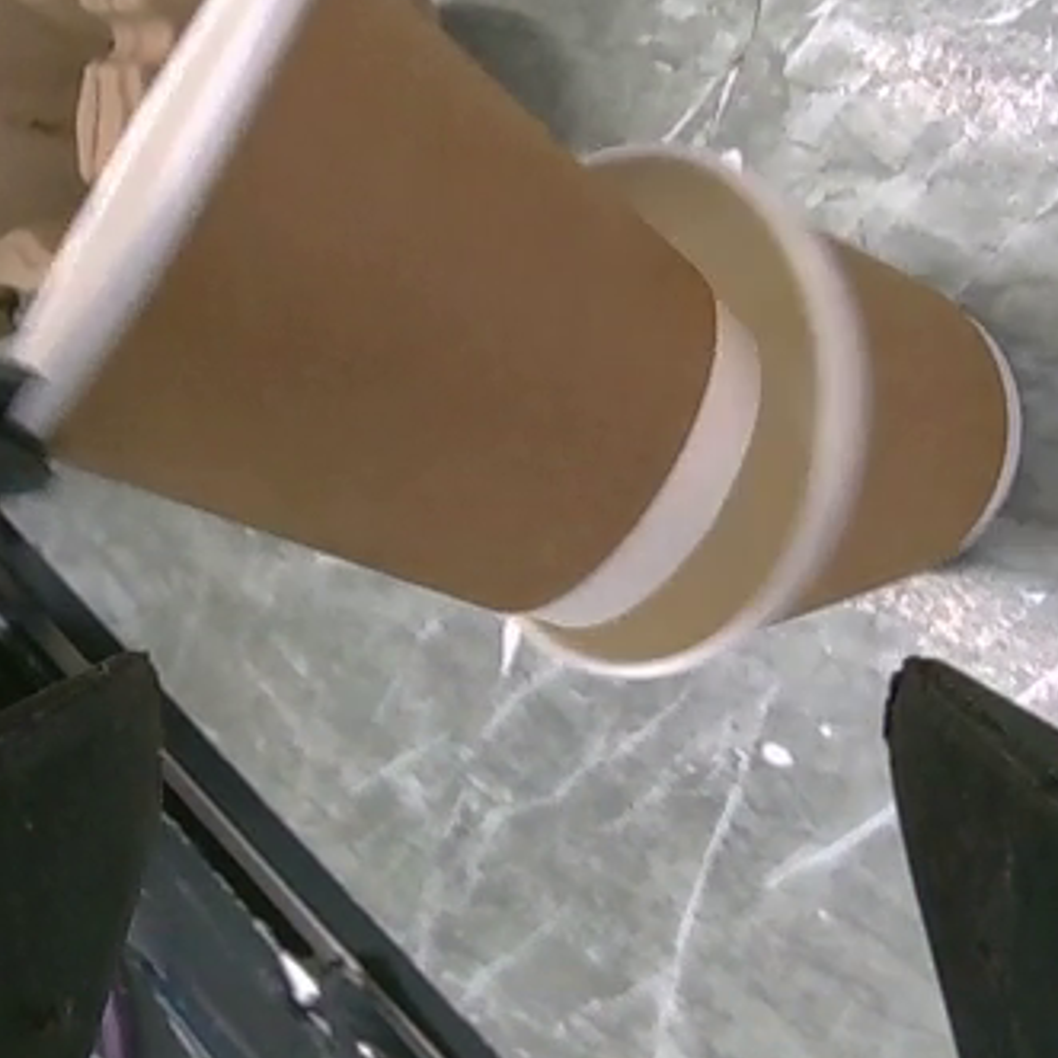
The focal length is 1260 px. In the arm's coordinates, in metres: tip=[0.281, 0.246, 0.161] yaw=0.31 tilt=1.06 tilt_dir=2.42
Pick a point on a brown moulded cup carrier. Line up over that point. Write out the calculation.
Brown moulded cup carrier: pixel (55, 36)
Going straight down, the gripper lands at: (1037, 600)
Offset right in the picture ≈ -0.289 m
Offset up in the picture ≈ 0.165 m
Picture right, in the arm's axes = (cos(yaw), sin(yaw)) = (cos(0.31), sin(0.31)) = (0.952, 0.305)
Picture up, in the arm's axes = (-sin(yaw), cos(yaw)) = (-0.305, 0.952)
Move = offset right × picture right + offset up × picture up = -0.289 × (0.952, 0.305) + 0.165 × (-0.305, 0.952) = (-0.325, 0.069) m
New position = tip + move = (0.281, 0.246) + (-0.325, 0.069) = (-0.044, 0.315) m
Distance to move = √((-0.325)² + 0.069²) = 0.332 m
Lined up before the move (within 0.02 m)? 0.332 ≥ 0.02, so no
